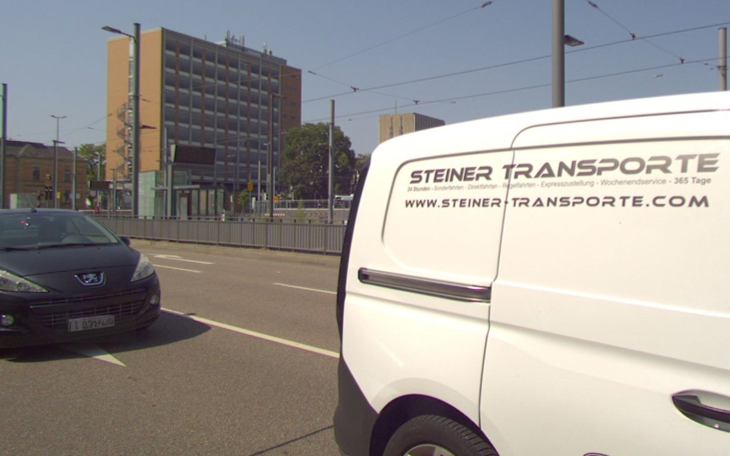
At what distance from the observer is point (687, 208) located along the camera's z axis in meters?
1.68

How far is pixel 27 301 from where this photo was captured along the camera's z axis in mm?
6117

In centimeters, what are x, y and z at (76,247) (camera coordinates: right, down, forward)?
(-302, 19, 687)

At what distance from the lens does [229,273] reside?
14661 millimetres

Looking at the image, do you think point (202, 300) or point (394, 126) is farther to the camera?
point (202, 300)

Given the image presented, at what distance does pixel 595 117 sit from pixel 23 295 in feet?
19.1

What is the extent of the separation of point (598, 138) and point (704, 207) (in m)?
0.44

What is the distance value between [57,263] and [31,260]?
291 millimetres

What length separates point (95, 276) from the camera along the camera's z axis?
6.58m

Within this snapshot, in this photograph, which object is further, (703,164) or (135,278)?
(135,278)

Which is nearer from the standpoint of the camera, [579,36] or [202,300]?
[579,36]

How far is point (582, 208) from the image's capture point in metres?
1.83

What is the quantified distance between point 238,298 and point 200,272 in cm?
487

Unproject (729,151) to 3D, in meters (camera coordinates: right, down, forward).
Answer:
(1.00, -0.20, 1.58)

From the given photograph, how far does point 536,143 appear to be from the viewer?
83.1 inches

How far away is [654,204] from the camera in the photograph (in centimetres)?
167

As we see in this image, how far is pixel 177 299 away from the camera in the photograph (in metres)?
9.93

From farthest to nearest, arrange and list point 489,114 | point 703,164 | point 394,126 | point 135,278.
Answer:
point 135,278 > point 394,126 > point 489,114 > point 703,164

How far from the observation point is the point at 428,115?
8.13ft

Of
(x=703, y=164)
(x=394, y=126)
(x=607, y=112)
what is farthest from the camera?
(x=394, y=126)

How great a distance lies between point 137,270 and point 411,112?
524cm

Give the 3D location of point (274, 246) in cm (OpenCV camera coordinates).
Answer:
(-262, 50, 1855)

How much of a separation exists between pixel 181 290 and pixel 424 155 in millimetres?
9555
